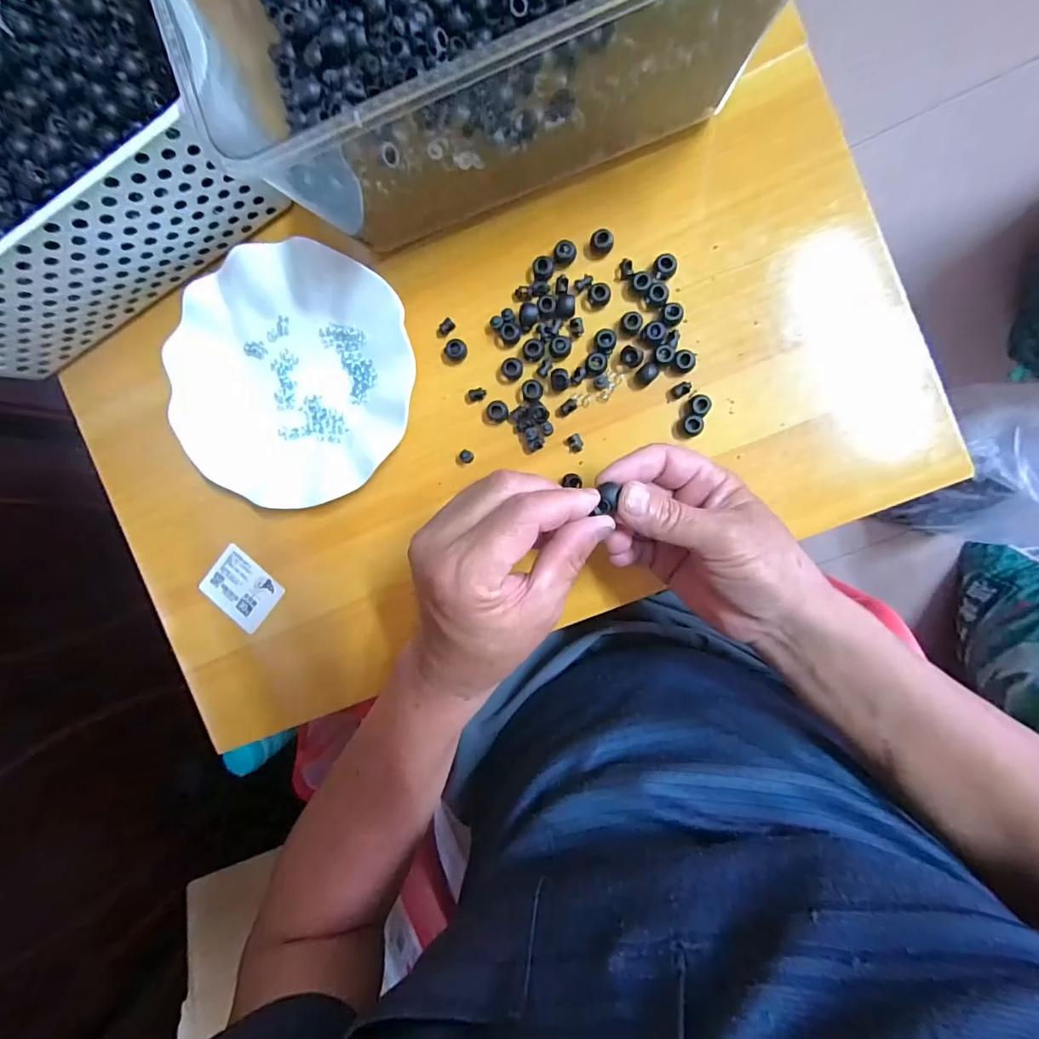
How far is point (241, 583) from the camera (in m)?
0.388
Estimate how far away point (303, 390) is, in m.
0.346
